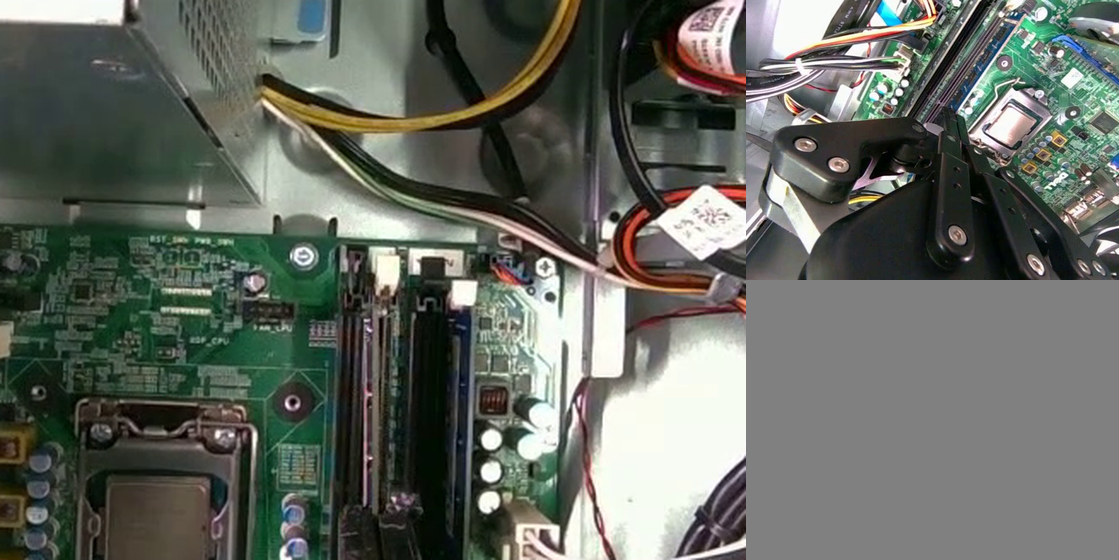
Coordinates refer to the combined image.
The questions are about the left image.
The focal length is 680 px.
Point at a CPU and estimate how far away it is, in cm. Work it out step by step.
Pixel: (157, 532)
Endpoints: (104, 534), (211, 534)
Size in pixels = 211 - 104 = 107 px
Real size ≈ 3.0 cm
Distance = focal length · real size / size in pixels = 680 · 3.0 / 107 = 19.1 cm
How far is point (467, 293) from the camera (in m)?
0.19
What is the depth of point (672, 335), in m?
0.22
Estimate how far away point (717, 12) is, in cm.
14.8
